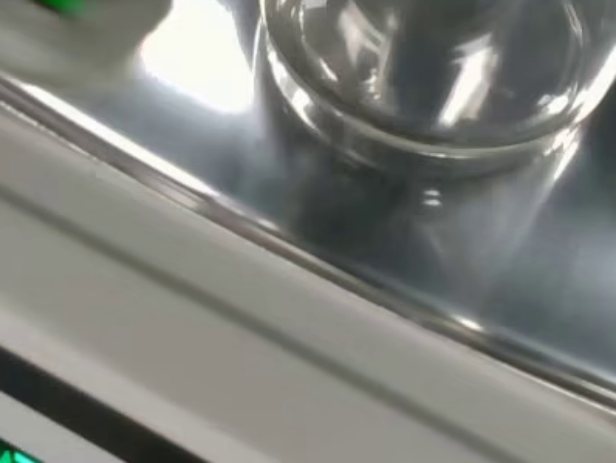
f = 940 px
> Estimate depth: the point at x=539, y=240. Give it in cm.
15.5 centimetres
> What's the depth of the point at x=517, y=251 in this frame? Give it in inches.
6.0 inches
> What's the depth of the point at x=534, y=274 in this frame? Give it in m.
0.151 metres
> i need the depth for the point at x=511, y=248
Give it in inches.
6.0 inches
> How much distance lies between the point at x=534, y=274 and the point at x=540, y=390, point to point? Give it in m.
0.018 metres
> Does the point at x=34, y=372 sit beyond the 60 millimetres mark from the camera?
Yes
